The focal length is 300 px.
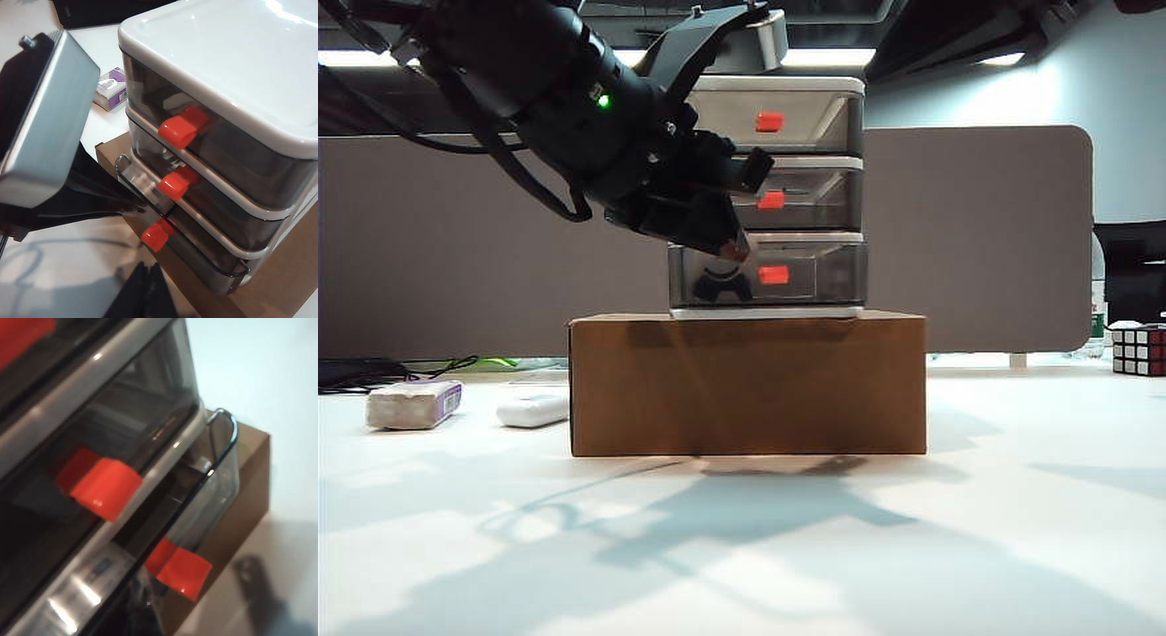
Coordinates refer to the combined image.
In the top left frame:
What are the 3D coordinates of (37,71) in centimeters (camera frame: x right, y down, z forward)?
(-4.7, -3.4, 12.1)

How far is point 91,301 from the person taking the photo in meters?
0.304

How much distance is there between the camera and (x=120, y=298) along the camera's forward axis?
3.23 inches

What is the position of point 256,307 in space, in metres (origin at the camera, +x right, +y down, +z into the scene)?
(0.070, 0.108, 0.215)

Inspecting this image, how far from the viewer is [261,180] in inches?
5.45

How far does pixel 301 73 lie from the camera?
142 millimetres

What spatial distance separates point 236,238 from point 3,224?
0.443 feet

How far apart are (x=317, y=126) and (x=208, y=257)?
12.0cm

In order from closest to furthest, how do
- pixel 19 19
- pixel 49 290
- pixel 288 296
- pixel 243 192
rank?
pixel 243 192
pixel 288 296
pixel 49 290
pixel 19 19

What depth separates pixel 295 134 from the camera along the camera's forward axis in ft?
0.376

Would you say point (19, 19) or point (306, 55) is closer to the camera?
point (306, 55)

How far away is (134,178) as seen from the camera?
229 mm

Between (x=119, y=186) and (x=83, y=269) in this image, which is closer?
(x=119, y=186)

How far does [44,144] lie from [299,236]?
0.223 m

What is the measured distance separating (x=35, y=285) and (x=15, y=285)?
2.0 centimetres

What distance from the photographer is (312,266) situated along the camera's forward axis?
0.235 meters

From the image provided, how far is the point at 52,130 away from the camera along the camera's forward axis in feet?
0.401
